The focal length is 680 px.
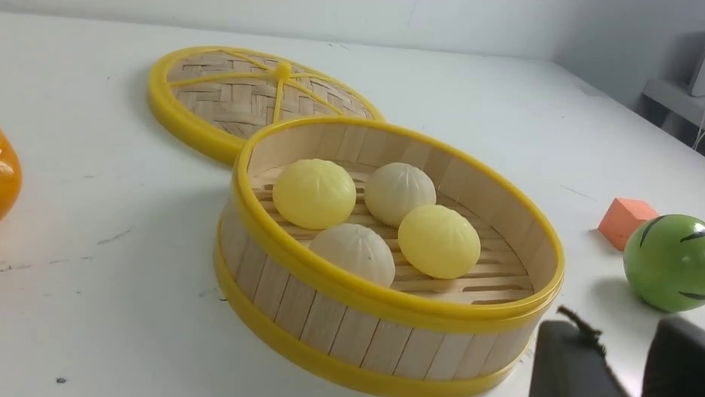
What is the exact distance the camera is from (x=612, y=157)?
0.849 metres

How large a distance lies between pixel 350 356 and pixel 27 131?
29.2 cm

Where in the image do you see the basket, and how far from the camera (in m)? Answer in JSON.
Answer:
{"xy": [350, 334], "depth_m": 0.357}

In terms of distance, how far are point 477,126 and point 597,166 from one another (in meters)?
0.153

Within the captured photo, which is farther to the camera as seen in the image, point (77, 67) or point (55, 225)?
point (77, 67)

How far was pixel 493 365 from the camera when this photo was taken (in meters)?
0.391

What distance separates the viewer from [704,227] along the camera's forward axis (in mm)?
526

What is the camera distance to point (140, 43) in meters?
0.683

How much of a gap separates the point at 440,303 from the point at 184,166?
247mm

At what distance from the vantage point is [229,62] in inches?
24.83

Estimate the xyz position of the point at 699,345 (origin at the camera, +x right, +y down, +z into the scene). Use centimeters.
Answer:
(5.3, 2.2, 10.4)

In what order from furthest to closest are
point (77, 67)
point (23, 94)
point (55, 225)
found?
point (77, 67) > point (23, 94) > point (55, 225)

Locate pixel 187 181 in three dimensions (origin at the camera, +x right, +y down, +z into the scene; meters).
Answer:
(-0.120, -0.012, 0.496)

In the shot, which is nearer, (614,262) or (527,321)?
(527,321)

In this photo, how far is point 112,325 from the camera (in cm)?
35.7

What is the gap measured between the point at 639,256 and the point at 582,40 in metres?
0.706

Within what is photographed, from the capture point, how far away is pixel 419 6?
36.25 inches

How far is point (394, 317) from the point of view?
349mm
